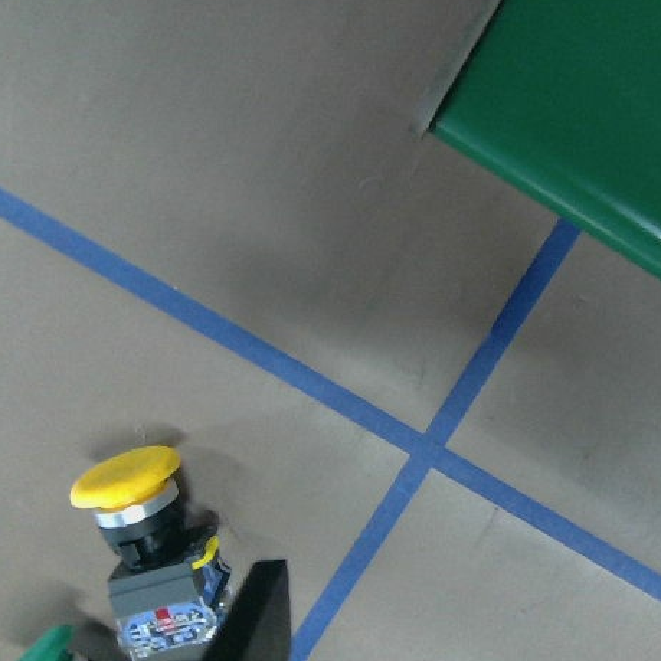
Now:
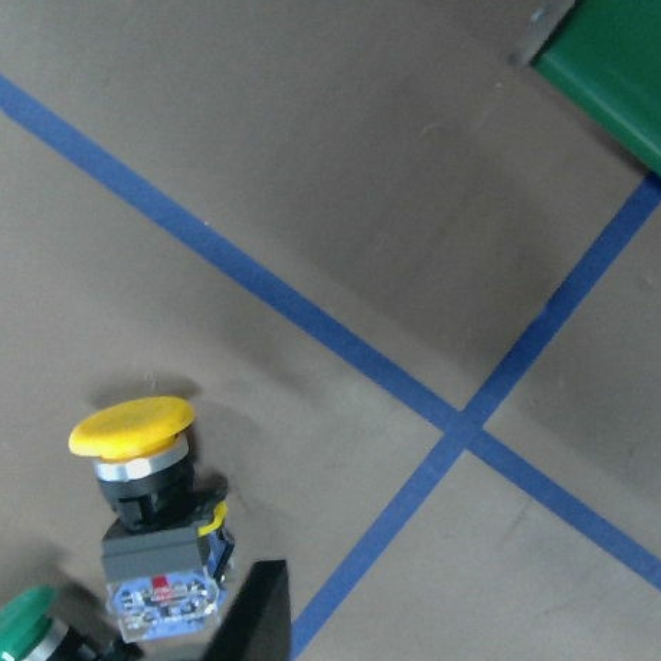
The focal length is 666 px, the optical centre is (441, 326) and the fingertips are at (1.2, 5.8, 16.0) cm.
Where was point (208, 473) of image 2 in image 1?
[200, 510]
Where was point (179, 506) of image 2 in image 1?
[173, 544]
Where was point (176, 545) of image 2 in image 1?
[174, 579]
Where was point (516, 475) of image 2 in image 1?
[481, 487]
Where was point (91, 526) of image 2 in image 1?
[98, 568]
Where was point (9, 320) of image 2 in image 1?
[8, 389]
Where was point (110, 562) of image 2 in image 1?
[117, 600]
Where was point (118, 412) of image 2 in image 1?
[113, 465]
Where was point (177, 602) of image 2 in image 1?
[180, 631]
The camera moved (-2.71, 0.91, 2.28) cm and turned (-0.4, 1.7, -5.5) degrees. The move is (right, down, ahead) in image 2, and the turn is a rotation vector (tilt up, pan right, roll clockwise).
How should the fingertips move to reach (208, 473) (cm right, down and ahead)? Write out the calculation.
Match in image 1: (200, 510)
Lens distortion: small
Without the rotation = (200, 510) rotated by (0.4, -1.7, 5.5) degrees = (161, 482)
Shift in x = 161 - 208 = -47 px
Pixels from centre = 161 - 441 = -280 px
Depth = (focal length * move right - pixels from centre * move ahead) / shift = (666 * (-2.71) - (-280) * 2.28) / (-47) = (-1804.86 - (-638.4)) / (-47) = -1166.46 / (-47) = 24.8 cm
Right of the camera = (x - centre x) * depth / focal length = (208 - 441) * 24.8 / 666 = -8.7 cm
Down from the camera = (y - centre y) * depth / focal length = (473 - 326) * 24.8 / 666 = 5.5 cm
From the fingertips = (right, down, depth) - fingertips = (-8.7, 5.5, 24.8) - (1.2, 5.8, 16.0) = (-9.9, -0.3, 8.8) cm
Between the fingers? no
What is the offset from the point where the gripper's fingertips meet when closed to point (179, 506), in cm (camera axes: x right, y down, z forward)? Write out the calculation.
Match in image 1: (173, 544)
Lens distortion: small
Without the rotation = (173, 544) rotated by (0.4, -1.7, 5.5) degrees = (131, 514)
Shift in x = 131 - 179 = -48 px
Pixels from centre = 131 - 441 = -310 px
Depth = (focal length * move right - pixels from centre * move ahead) / shift = (666 * (-2.71) - (-310) * 2.28) / (-48) = (-1804.86 - (-706.8)) / (-48) = -1098.06 / (-48) = 22.9 cm
Right of the camera = (x - centre x) * depth / focal length = (179 - 441) * 22.9 / 666 = -9.0 cm
Down from the camera = (y - centre y) * depth / focal length = (506 - 326) * 22.9 / 666 = 6.2 cm
From the fingertips = (right, down, depth) - fingertips = (-9.0, 6.2, 22.9) - (1.2, 5.8, 16.0) = (-10.2, 0.4, 6.9) cm
Between the fingers? no
